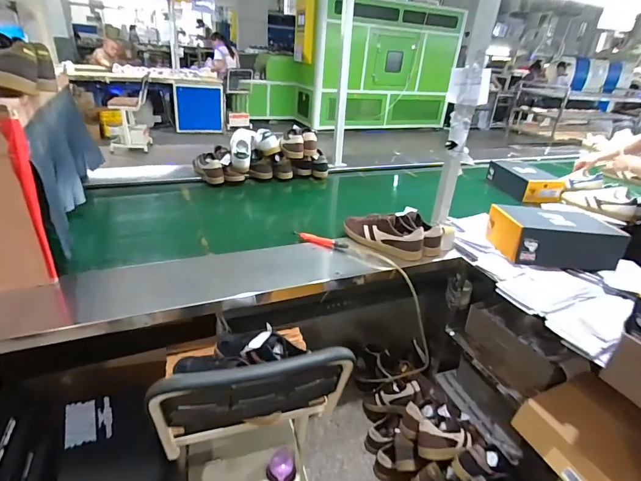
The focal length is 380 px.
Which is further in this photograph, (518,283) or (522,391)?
(522,391)

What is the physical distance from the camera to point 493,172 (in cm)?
208.2

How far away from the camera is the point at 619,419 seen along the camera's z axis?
3.227 ft

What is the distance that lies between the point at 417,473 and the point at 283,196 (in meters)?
1.307

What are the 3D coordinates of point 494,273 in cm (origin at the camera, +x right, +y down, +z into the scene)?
(55.1, 10.4, 120.6)

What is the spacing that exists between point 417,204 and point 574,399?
1061mm

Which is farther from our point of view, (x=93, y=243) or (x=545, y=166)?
(x=545, y=166)

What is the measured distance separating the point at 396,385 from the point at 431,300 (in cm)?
55.4

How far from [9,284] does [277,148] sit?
114.5cm

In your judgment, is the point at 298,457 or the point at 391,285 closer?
the point at 298,457

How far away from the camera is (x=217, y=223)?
178.1 cm

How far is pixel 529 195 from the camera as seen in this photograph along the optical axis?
6.174 feet

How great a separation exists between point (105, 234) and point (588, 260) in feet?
5.478

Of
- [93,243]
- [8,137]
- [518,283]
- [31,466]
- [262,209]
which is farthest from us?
[262,209]

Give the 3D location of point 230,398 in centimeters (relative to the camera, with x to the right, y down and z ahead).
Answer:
(-16.4, 28.9, 69.3)

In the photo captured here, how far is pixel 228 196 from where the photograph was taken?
1782 millimetres

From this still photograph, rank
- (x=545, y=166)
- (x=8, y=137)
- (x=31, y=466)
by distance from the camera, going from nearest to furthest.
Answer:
(x=8, y=137) → (x=31, y=466) → (x=545, y=166)

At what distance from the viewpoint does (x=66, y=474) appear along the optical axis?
2.674ft

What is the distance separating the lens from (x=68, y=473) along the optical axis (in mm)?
819

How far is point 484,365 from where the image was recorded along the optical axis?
1355 mm

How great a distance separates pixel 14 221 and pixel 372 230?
3.200ft

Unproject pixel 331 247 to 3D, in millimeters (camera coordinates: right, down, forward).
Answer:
(38, 24, 1278)

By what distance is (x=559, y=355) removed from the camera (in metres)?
1.167
